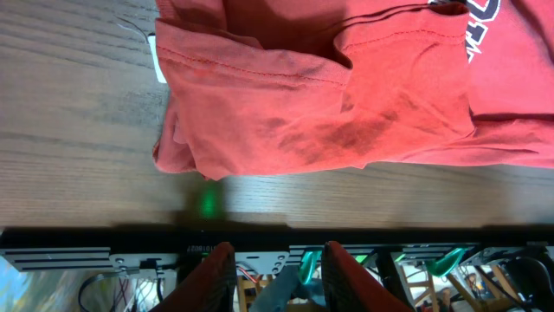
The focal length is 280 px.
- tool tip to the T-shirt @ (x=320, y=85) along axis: 8.6 centimetres
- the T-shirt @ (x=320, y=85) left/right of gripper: right
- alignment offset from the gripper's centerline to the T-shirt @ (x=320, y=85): 2.4 centimetres to the right; 3.9 centimetres up
